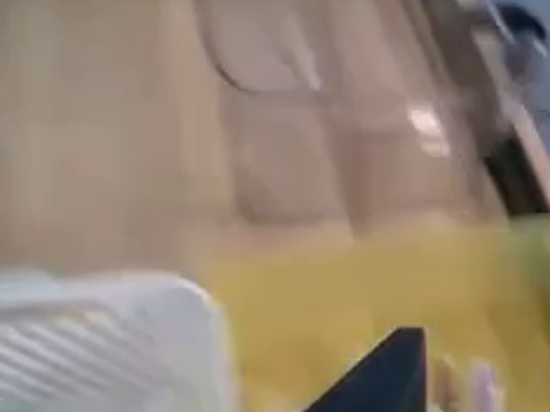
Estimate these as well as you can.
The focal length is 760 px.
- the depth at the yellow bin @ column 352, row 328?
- around 386 millimetres
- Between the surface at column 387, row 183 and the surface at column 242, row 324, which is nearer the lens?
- the surface at column 242, row 324
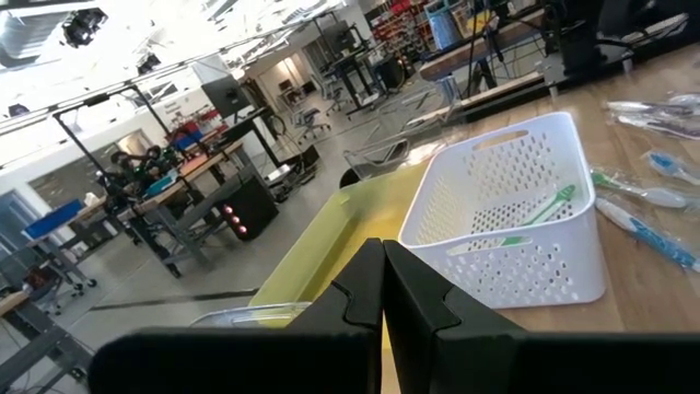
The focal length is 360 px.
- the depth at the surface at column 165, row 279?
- around 3891 millimetres
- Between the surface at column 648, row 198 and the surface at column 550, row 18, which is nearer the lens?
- the surface at column 648, row 198
